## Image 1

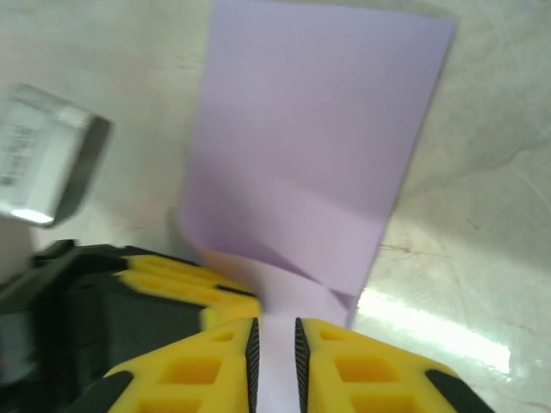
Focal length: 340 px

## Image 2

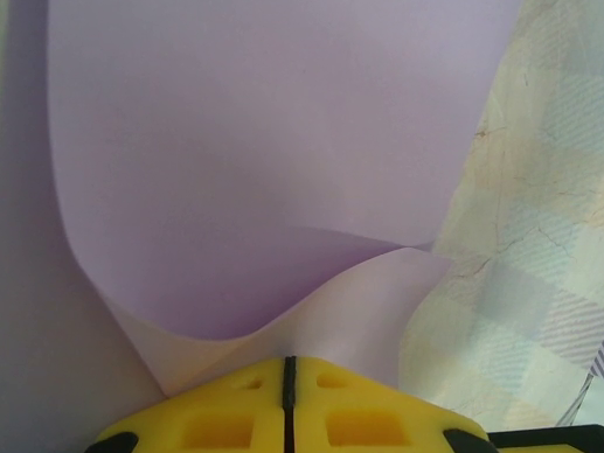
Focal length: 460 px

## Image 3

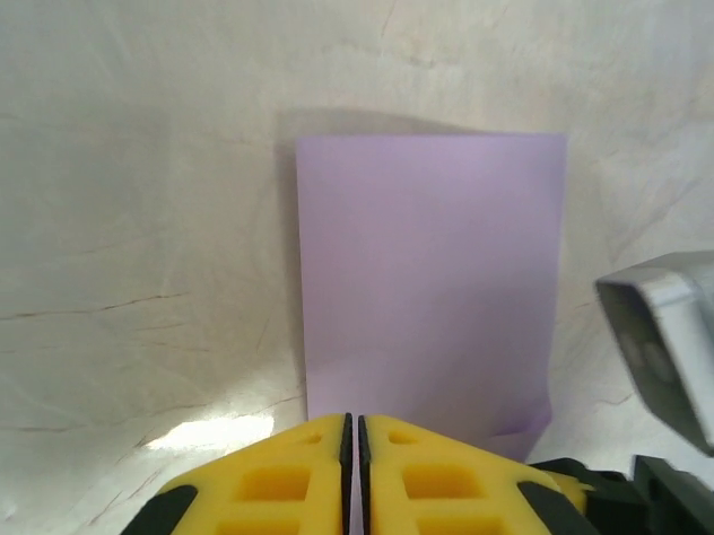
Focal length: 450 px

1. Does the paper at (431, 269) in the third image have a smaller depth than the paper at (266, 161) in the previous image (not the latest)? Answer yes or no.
No.
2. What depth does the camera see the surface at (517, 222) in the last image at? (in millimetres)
140
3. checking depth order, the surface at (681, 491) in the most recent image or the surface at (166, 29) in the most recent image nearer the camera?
surface at (166, 29) in the most recent image
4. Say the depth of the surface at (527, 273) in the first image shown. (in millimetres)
106
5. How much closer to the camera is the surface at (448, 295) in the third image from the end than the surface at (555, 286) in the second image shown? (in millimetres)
131
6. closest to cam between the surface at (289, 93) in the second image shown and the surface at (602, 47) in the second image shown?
surface at (289, 93) in the second image shown
